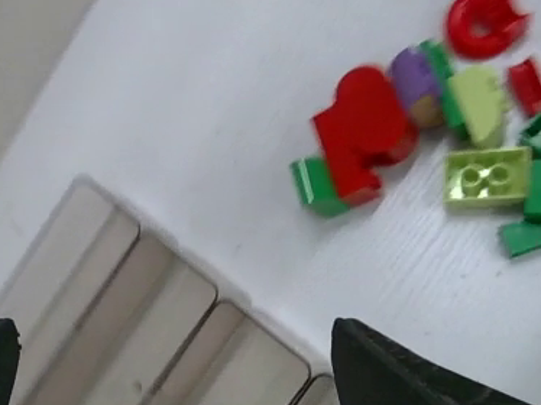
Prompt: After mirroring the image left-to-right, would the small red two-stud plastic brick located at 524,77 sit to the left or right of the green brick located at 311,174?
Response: left

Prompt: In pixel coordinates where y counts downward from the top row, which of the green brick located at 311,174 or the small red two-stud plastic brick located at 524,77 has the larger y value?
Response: the green brick

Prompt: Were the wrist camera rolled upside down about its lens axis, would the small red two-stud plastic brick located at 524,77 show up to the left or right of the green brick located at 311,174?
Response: left

